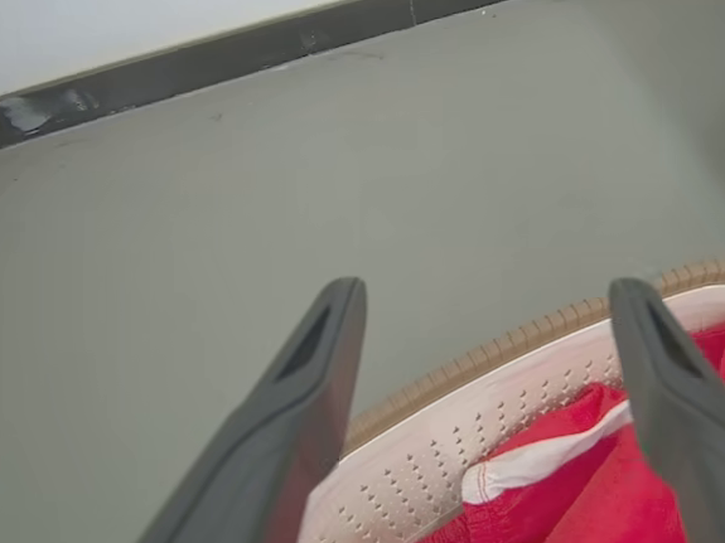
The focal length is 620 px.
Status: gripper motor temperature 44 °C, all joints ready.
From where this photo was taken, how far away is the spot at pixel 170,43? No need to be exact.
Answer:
~61 cm
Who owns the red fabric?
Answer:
The photo doesn't show who owns it, so I can't tell.
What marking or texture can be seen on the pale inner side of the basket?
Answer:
It has rows of small holes or dimples across it.
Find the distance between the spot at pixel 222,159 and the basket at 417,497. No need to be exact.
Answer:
~37 cm
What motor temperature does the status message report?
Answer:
44 °C
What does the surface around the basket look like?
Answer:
It is a plain, smooth grey surface that looks like a floor.
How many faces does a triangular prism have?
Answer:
Five faces
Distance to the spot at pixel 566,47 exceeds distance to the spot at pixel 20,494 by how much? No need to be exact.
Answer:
~13 cm
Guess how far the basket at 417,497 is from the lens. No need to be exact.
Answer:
~34 cm
